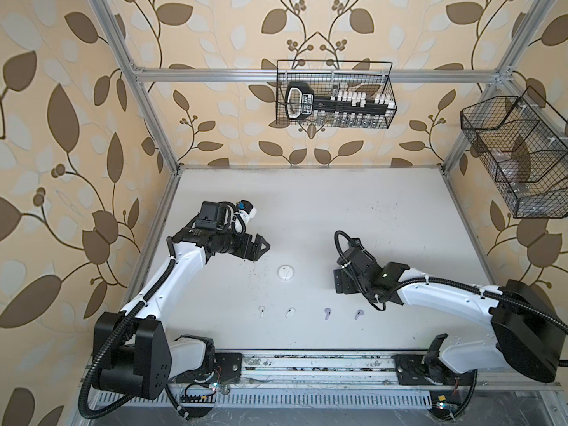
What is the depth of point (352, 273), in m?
0.675
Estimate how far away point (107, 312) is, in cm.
43.3
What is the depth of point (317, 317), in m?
0.840
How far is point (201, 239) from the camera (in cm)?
59.7
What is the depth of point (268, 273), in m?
0.921
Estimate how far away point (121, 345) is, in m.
0.456
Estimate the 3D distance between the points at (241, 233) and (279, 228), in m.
0.320
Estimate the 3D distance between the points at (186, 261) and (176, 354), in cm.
17.4
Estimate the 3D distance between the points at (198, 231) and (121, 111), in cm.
58.6
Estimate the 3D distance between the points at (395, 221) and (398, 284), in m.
0.509
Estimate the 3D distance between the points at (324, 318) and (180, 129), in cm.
86.4
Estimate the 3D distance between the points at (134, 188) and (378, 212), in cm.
88.2
